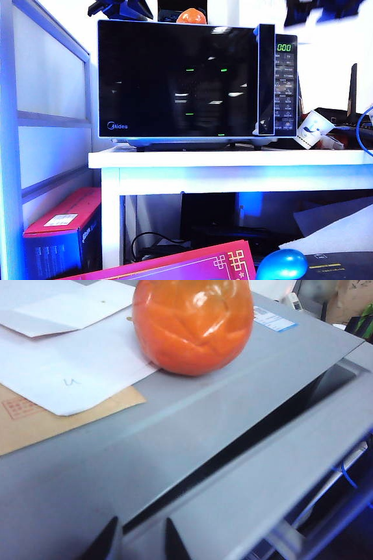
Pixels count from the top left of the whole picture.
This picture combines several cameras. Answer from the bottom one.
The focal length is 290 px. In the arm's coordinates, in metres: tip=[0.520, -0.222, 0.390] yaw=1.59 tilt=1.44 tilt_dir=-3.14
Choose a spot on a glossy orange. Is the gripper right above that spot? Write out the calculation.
Glossy orange: at (192, 310)
Going straight down, the gripper lands at: (138, 549)
Offset right in the image ~ 0.016 m
Offset up in the image ~ 0.101 m
Image right, in the arm's axes = (cos(yaw), sin(yaw)) = (cos(1.59), sin(1.59)) = (-0.019, 1.000)
Image up, in the arm's axes = (-sin(yaw), cos(yaw)) = (-1.000, -0.019)
Move = offset right * image right + offset up * image up = 0.016 * (-0.019, 1.000) + 0.101 * (-1.000, -0.019) = (-0.101, 0.014) m
New position = tip + move = (0.520, -0.222) + (-0.101, 0.014) = (0.419, -0.208) m
Distance to move = sqrt((-0.101)**2 + 0.014**2) = 0.102 m
Lined up (within 0.02 m)? 0.102 >= 0.02, so no
